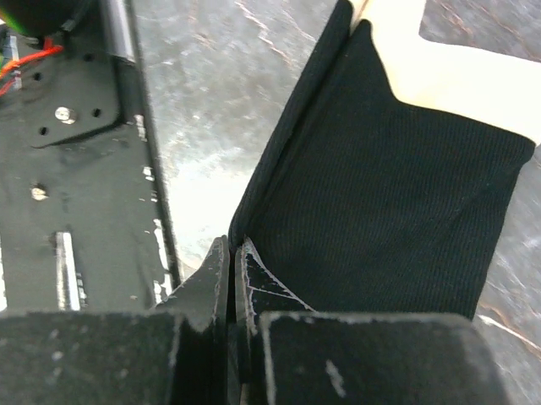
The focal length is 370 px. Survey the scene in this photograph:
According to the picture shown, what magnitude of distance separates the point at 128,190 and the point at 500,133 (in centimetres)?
19.9

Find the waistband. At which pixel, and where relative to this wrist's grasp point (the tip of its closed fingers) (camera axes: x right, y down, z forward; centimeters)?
(472, 80), offset (10.9, -7.4, 2.9)

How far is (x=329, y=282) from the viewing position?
181 millimetres

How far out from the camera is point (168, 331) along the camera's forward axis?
0.108ft

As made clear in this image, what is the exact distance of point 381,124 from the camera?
186 millimetres

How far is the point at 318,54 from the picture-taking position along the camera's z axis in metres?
0.18

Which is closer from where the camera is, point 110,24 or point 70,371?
point 70,371

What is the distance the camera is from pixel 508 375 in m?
0.18

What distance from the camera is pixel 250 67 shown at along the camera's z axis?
0.722ft

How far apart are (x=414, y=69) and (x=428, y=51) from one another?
0.01 meters

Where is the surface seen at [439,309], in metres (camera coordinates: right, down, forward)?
(0.077, 0.049, 0.174)

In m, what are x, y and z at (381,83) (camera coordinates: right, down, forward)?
(0.055, -0.059, 0.187)

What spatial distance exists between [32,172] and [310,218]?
0.18 m

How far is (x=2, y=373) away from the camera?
0.095 ft

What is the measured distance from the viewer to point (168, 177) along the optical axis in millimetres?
218

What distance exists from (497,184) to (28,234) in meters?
0.27

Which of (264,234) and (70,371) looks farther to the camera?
(264,234)

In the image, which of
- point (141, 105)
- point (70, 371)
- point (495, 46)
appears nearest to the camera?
point (70, 371)

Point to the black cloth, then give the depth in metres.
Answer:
(388,194), 0.181 metres
